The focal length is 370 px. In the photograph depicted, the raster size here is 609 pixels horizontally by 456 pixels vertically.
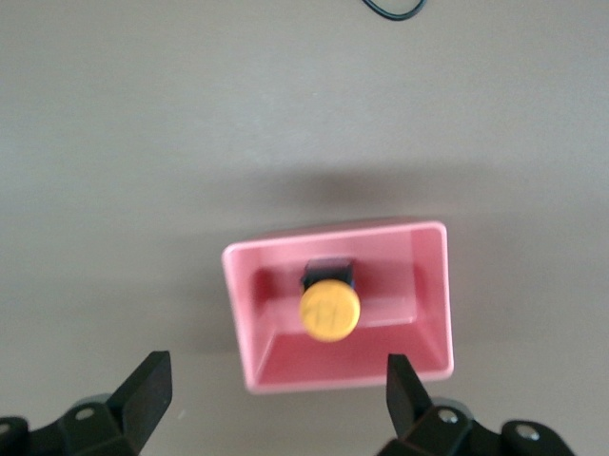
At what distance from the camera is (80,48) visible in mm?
290

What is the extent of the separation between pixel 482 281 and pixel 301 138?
0.19m

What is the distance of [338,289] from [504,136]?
180mm

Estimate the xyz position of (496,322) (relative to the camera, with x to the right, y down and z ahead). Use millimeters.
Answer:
(163, 80, 315)

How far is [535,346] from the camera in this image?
1.040 feet

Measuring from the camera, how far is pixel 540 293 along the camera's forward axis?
308 mm

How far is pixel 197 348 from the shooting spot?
336mm

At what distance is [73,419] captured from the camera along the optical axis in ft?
0.33

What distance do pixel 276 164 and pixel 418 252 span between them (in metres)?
0.13

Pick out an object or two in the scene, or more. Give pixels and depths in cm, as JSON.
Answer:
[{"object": "box", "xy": [433, 294], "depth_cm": 27.7}, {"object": "button", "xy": [328, 308], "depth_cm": 23.8}]

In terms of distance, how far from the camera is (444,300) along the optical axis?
256 millimetres

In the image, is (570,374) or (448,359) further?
(570,374)

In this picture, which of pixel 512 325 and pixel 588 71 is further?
pixel 512 325

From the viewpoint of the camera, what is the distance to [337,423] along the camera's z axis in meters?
0.34

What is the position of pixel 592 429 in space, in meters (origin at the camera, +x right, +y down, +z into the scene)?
(0.257, 0.181, 0.329)

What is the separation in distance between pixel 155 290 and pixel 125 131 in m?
0.14

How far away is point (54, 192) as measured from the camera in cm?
31.4

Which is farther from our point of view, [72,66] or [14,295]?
[14,295]
